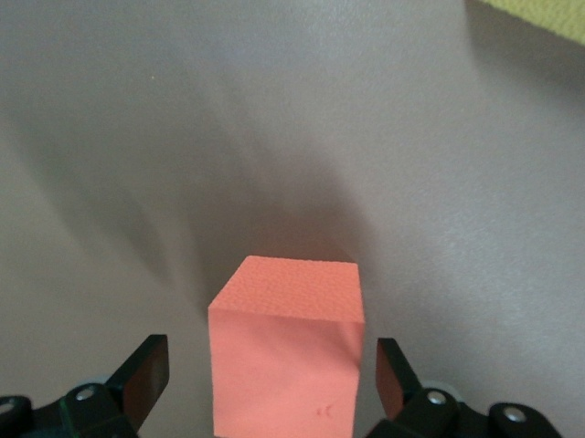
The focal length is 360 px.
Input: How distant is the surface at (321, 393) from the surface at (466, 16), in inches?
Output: 6.7
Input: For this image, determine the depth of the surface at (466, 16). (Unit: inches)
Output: 6.0
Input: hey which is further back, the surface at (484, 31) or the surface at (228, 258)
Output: surface at (228, 258)
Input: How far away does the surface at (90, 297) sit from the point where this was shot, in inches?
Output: 8.3
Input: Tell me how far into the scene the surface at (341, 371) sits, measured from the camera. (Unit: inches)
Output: 5.3
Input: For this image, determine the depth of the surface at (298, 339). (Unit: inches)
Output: 5.3
